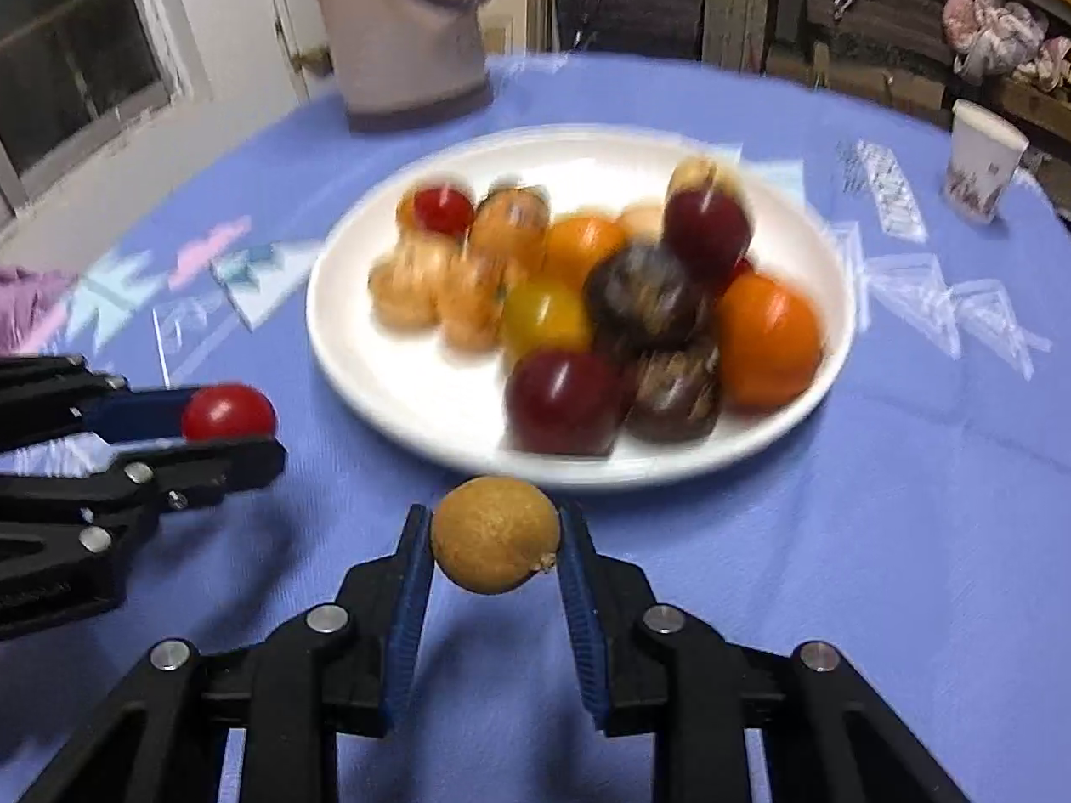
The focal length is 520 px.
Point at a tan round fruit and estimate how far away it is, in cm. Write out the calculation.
Position in the image: (497, 534)
Edge pixels: (431, 535), (560, 535)
Apparent size = 560 − 431 = 129 px
Real size ≈ 2.9 cm
Depth = focal length × real size ÷ apparent size = 520 × 2.9 ÷ 129 = 11.7 cm
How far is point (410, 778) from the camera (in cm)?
12.8
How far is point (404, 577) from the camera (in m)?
0.094
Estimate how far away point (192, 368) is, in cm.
26.8
